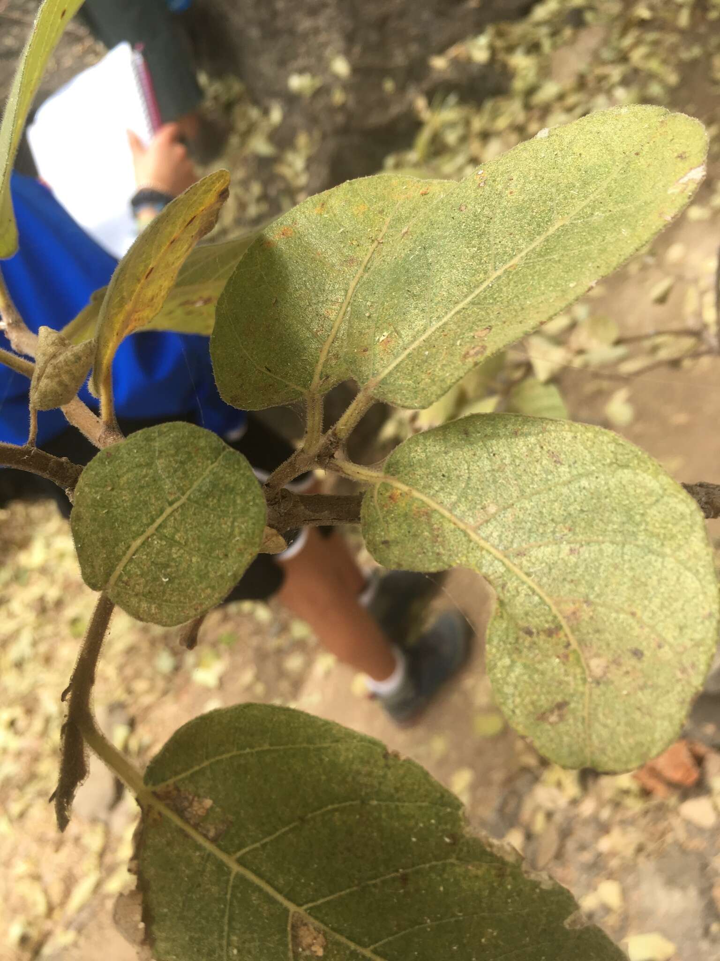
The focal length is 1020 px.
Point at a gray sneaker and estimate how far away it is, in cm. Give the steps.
Location: (429, 666)
Opposite edges: (393, 720), (462, 615)
Size in the image = sqrt((462 - 393)**2 + (720 - 615)**2) = 126 px
Actual size ~ 20.1 cm
Distance = focal length * actual size / size in the image = 1020 * 20.1 / 126 = 162.7 cm
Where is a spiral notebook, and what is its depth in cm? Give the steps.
Location: (97, 143)
Opposite edges: (87, 232), (114, 47)
Size in the image = sqrt((114 - 87)**2 + (232 - 47)**2) = 187 px
Actual size ~ 27.4 cm
Distance = focal length * actual size / size in the image = 1020 * 27.4 / 187 = 149.5 cm
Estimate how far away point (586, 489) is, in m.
0.60
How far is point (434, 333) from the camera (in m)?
0.64
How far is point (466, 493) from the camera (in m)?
0.62
